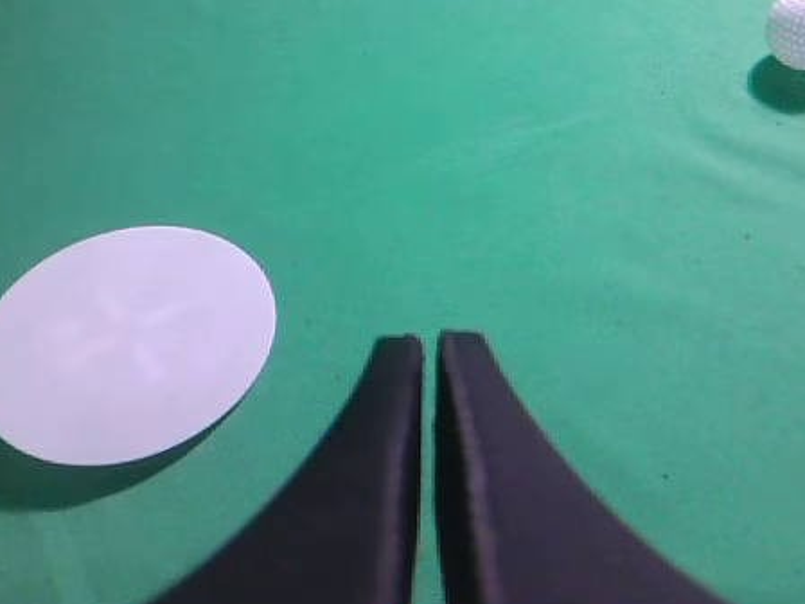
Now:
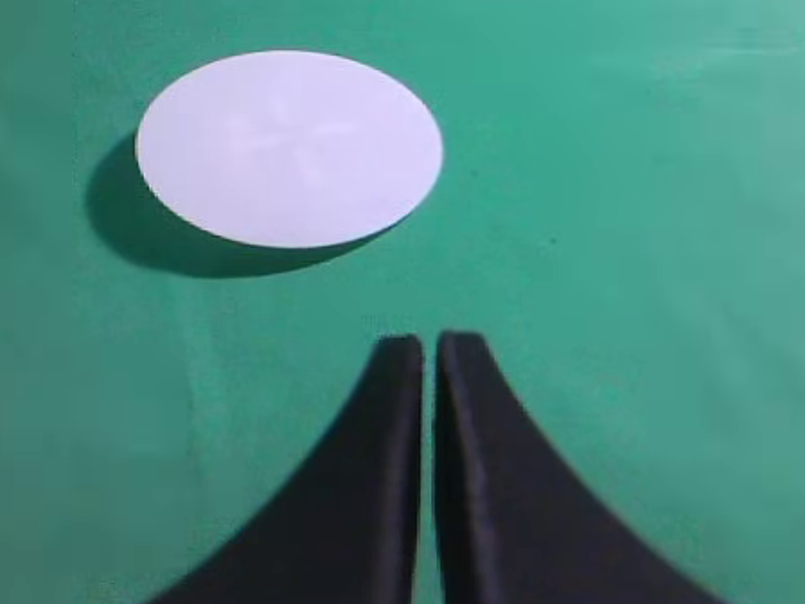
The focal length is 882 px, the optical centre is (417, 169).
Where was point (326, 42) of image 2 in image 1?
[146, 205]
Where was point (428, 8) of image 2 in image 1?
[240, 143]
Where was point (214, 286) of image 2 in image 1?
[77, 515]
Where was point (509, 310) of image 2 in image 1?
hidden
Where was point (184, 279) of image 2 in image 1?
[45, 515]
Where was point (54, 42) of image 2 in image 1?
out of view
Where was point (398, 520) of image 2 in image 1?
on the gripper
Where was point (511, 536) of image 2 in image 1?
on the gripper
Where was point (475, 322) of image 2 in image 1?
hidden
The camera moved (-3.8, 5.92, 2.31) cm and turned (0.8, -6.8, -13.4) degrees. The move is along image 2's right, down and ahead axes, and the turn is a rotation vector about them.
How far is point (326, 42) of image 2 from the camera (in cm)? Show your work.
In image 1: (146, 205)
Lens distortion: small
Corrected for the turn = (146, 205) rotated by (-0.8, 6.8, 13.4) degrees = (254, 166)
Shift in y = 166 - 42 = 124 px
Pixels from centre = 166 - 169 = -3 px
Depth = (focal length · move down - pixels from centre · move ahead) / shift = (882 · 5.92 - (-3) · 2.31) / 124 = (5221.44 - (-6.93)) / 124 = 5228.37 / 124 = 42.2 cm
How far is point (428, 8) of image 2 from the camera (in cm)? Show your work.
In image 1: (240, 143)
Lens distortion: small
Corrected for the turn = (240, 143) rotated by (-0.8, 6.8, 13.4) degrees = (355, 128)
Shift in y = 128 - 8 = 120 px
Pixels from centre = 128 - 169 = -41 px
Depth = (focal length · move down - pixels from centre · move ahead) / shift = (882 · 5.92 - (-41) · 2.31) / 120 = (5221.44 - (-94.71)) / 120 = 5316.15 / 120 = 44.3 cm
